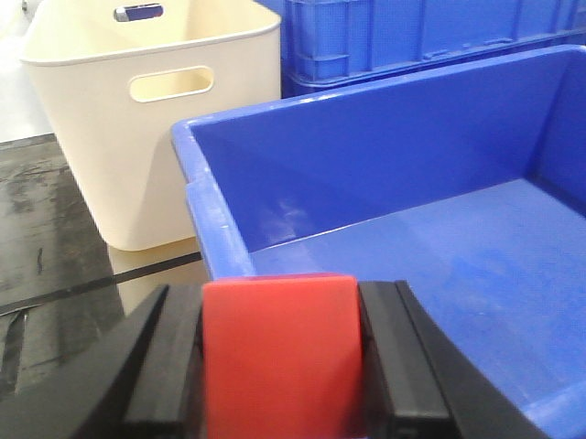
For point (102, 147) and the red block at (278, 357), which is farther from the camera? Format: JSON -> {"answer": "point (102, 147)"}
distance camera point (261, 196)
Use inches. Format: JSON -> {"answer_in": 18.8}
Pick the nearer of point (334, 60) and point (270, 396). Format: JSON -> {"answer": "point (270, 396)"}
